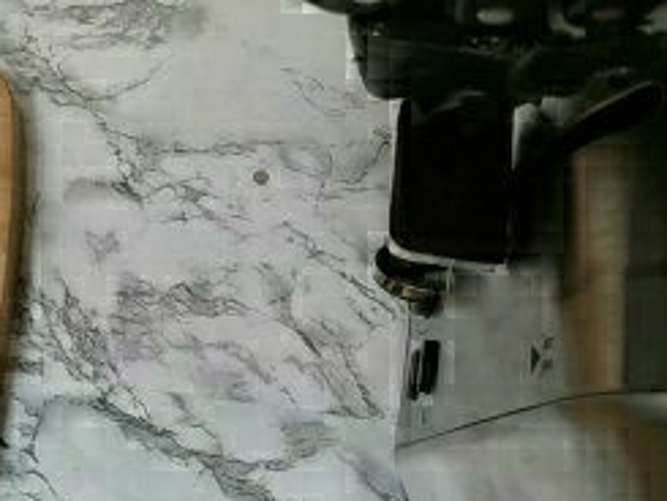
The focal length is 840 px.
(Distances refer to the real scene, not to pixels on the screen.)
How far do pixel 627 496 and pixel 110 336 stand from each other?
0.646 feet

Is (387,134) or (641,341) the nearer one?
(641,341)

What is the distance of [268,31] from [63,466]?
183mm

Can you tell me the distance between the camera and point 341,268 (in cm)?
31.5

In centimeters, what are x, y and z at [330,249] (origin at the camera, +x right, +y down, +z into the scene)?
(-0.1, -0.1, 31.6)

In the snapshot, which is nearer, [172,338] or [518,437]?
[518,437]

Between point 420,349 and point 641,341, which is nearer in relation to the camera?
point 641,341

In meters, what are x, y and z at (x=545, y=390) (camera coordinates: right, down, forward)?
(0.040, 0.027, 0.162)

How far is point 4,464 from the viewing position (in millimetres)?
277

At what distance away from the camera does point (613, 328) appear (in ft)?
0.500

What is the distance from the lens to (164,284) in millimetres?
304

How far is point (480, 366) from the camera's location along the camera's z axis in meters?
0.200

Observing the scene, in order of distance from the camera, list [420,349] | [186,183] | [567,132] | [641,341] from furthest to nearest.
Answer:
[186,183] > [420,349] > [567,132] > [641,341]

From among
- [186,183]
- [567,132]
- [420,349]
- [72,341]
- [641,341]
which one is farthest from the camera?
[186,183]

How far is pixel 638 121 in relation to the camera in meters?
0.156

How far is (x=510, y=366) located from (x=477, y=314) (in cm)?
3.1

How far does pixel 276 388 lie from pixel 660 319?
0.173 metres

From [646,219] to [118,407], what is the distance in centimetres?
19.8

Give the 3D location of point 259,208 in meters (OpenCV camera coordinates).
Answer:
(-0.028, -0.016, 0.317)

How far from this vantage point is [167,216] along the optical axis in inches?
12.25

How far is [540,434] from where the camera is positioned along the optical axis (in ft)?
0.535

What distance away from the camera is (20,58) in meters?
0.322

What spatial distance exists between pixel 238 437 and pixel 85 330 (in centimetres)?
6.6
